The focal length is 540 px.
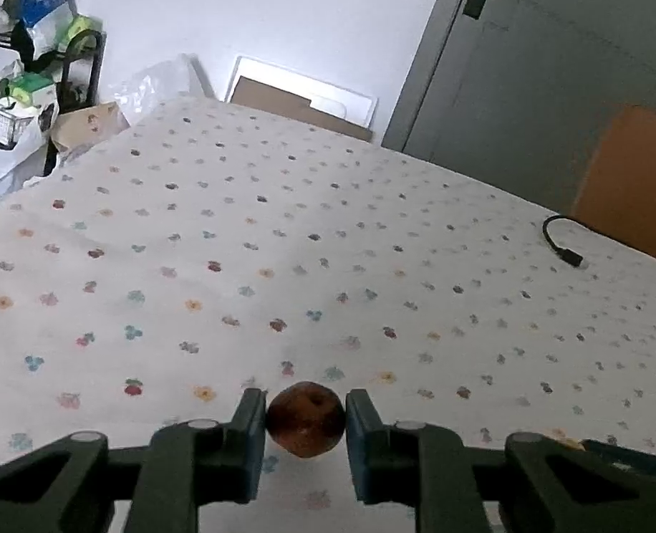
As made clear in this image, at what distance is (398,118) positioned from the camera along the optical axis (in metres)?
1.622

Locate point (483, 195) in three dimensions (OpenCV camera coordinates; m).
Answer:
(0.142, -0.065, 0.471)

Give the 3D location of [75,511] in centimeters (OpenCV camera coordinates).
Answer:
(-3.9, 3.8, 6.9)

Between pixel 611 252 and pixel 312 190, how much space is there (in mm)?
315

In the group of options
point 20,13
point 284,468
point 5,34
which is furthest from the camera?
point 5,34

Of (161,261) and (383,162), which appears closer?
(161,261)

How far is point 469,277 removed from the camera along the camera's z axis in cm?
32.3

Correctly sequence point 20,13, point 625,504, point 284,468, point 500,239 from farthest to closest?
point 20,13 > point 500,239 > point 284,468 > point 625,504

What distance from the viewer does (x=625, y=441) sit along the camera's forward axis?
0.770ft

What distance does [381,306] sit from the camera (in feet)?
0.878

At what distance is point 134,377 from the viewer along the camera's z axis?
0.177 metres

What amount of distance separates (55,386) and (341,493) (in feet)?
0.337

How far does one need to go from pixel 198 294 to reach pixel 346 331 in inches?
2.71

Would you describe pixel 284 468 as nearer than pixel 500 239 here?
Yes

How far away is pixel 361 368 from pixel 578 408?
0.121 meters

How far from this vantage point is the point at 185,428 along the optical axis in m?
0.100

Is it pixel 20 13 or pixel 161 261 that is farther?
pixel 20 13

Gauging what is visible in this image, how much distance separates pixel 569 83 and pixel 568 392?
5.067 ft

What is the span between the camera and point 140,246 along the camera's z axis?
0.791 ft

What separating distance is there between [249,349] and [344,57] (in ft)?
4.963

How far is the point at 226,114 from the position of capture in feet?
1.436

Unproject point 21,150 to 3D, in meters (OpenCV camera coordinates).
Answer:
(-0.858, -0.330, 1.297)

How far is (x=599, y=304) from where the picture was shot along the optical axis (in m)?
0.361
